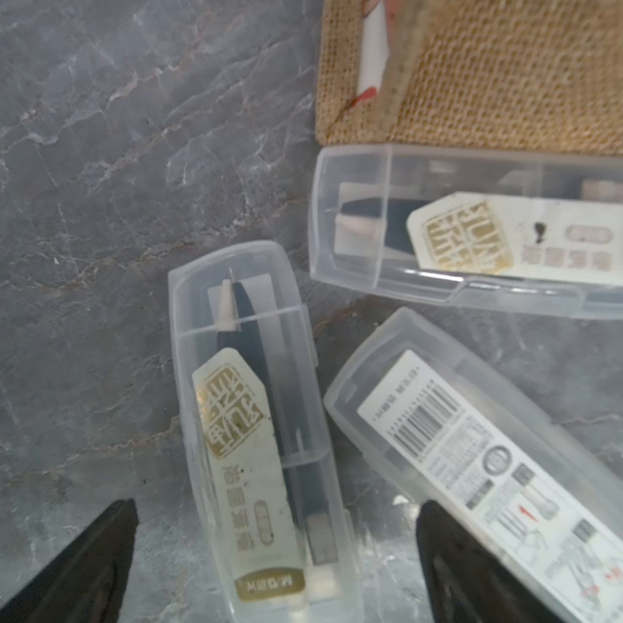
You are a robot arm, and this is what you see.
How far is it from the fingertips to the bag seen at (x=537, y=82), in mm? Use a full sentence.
The gap from the gripper tips to the bag seen at (x=537, y=82) is around 134 mm.

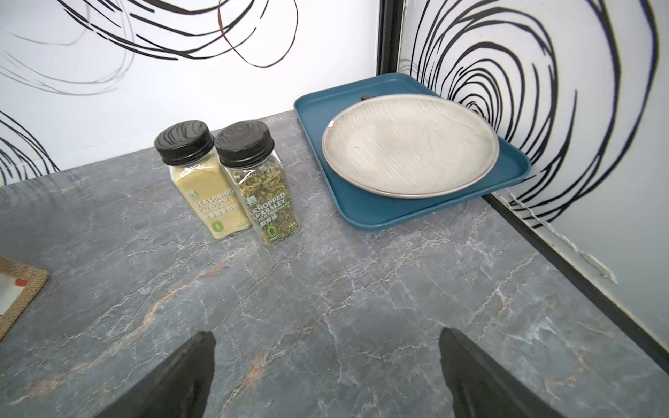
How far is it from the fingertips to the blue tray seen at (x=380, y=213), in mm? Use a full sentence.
The gap from the gripper tips to the blue tray seen at (x=380, y=213) is around 163 mm.

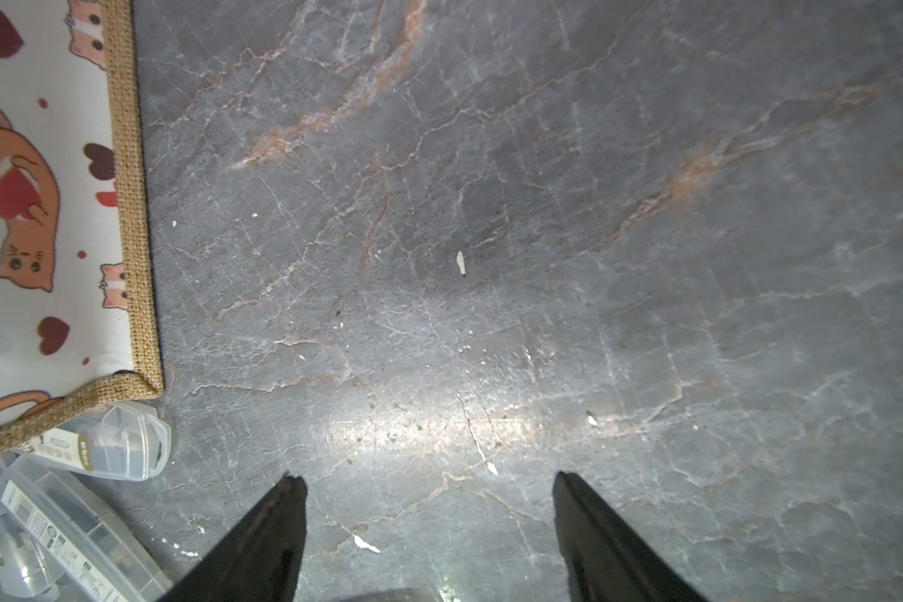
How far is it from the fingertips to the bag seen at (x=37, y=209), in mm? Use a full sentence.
The gap from the gripper tips to the bag seen at (x=37, y=209) is around 186 mm.

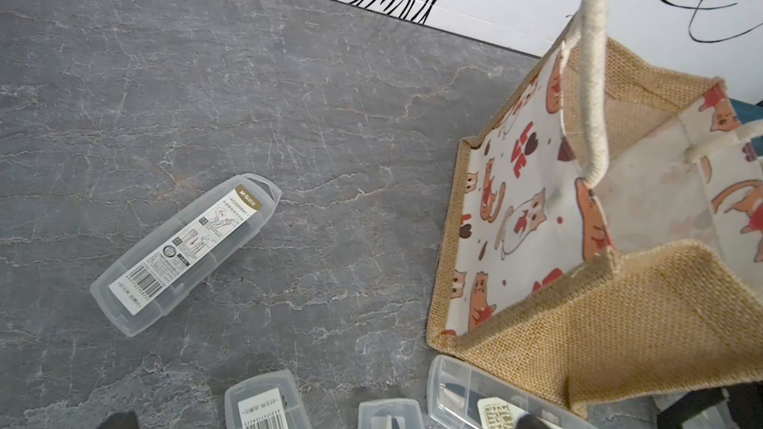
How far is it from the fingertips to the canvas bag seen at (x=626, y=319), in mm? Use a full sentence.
The gap from the gripper tips to the canvas bag seen at (x=626, y=319) is around 234 mm.

